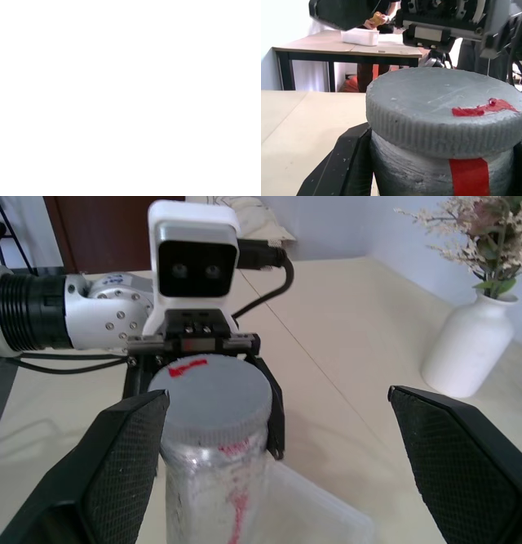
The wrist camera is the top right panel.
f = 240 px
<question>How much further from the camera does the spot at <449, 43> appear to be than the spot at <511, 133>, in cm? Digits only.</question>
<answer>10.8</answer>
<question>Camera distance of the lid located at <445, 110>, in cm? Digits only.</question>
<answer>6.4</answer>
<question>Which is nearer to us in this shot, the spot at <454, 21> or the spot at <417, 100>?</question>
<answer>spot at <417, 100></answer>
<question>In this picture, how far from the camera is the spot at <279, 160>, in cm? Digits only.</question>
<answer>37.1</answer>
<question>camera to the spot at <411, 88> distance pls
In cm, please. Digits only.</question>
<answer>8.0</answer>
